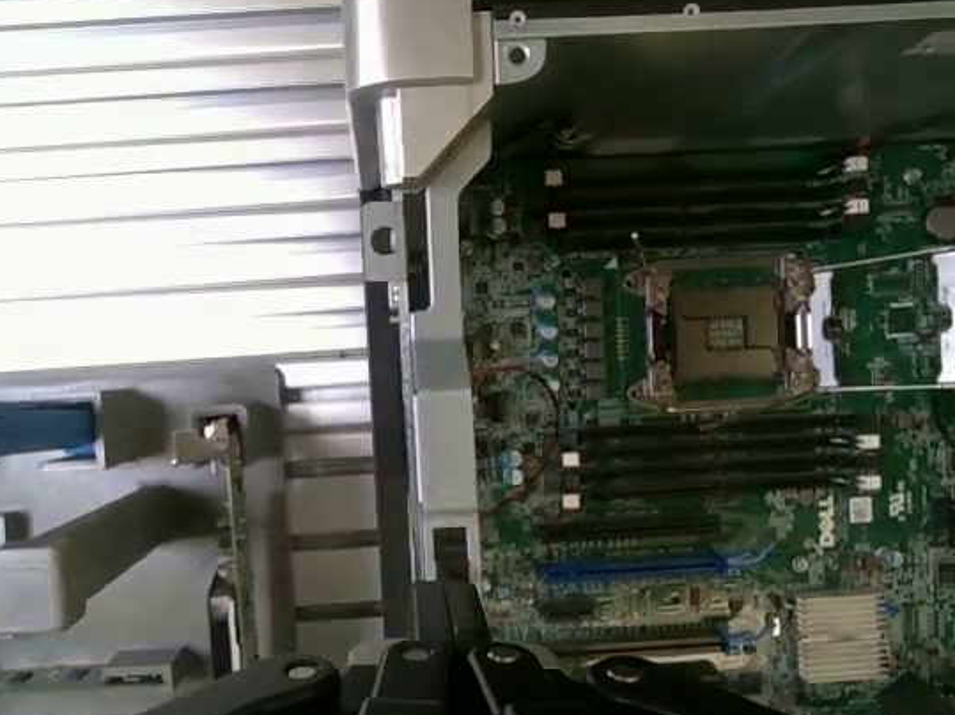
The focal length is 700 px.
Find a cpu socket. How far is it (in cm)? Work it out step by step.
Location: (725, 321)
Edge pixels: (645, 337), (808, 332)
Size in pixels = √((808 − 645)² + (337 − 332)²) = 163 px
Physical size ≈ 8.4 cm
Distance from the camera = focal length × physical size ÷ size in pixels = 700 × 8.4 ÷ 163 = 36.1 cm
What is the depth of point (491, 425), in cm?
35.4
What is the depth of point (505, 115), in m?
0.289
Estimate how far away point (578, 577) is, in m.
0.354
